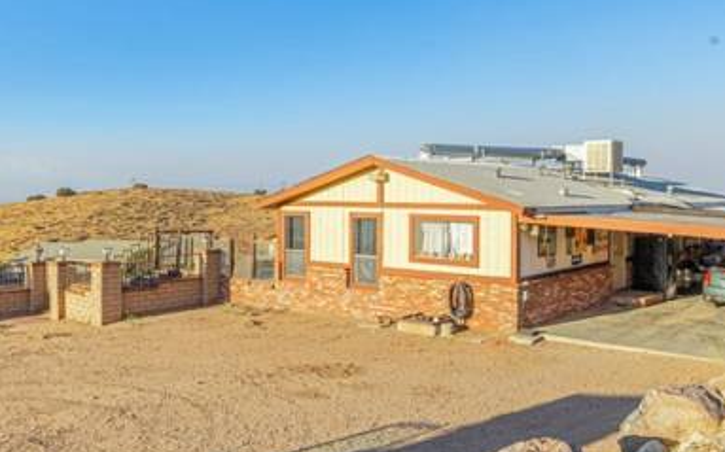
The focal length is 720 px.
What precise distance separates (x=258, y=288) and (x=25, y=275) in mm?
5906

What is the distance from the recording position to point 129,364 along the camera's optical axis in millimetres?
13334

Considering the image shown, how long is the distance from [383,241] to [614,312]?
18.7 ft

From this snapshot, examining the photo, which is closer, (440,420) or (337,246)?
(440,420)

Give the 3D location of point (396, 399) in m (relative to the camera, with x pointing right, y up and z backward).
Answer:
(0.52, -2.57, -10.81)

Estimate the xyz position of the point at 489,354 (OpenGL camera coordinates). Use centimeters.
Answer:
(240, -242, -1364)

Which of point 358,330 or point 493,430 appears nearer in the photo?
point 493,430

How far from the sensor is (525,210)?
14.7 meters

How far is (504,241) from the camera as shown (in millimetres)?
15254

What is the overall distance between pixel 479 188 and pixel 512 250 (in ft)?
5.42

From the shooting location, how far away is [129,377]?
12.4 meters

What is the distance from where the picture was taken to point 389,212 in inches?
667

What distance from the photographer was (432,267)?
53.8ft

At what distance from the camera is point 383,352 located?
46.2 feet

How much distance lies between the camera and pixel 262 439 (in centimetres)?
911

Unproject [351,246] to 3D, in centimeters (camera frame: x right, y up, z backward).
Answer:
(-25, -50, -1771)

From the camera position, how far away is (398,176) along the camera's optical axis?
657 inches

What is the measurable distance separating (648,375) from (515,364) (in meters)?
2.24

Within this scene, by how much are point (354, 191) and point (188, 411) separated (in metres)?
8.27

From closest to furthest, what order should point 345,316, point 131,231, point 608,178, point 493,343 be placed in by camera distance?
point 493,343 < point 345,316 < point 608,178 < point 131,231

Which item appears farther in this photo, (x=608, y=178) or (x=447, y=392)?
(x=608, y=178)

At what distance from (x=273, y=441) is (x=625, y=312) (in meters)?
10.7

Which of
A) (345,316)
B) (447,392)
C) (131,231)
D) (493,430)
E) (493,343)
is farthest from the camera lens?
(131,231)
